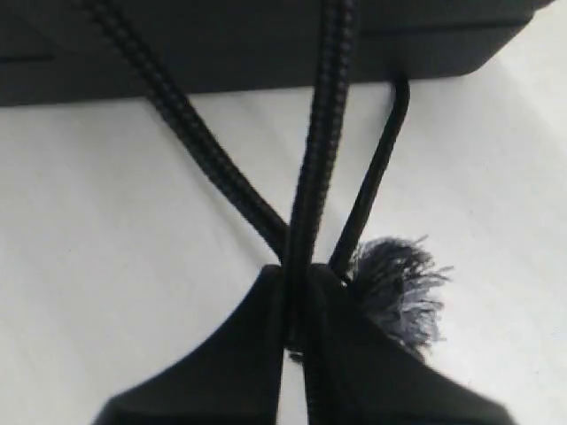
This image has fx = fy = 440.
What's the distance to the spot at (20, 267) from the camera position? (Unit: centimeters) Just the number. -> 22.2
How far from the camera would you say the spot at (375, 176) is? (Unit: centimeters) Just the number. -> 21.5
I'd like the distance from the camera to the spot at (388, 209). (Unit: centimeters) Just the number. -> 22.2
From the camera's point of view, is the spot at (494, 137) more than 50 cm away? -> no
From the camera, how far is the spot at (404, 216)? (Unit: centimeters) Just the number. -> 22.1
How far away does the spot at (540, 173) sit from the point where this was shot? (Unit: centimeters) Just the number. -> 22.3
Quick one: depth of the spot at (146, 141)? (Unit: centimeters) Just the number. -> 23.7
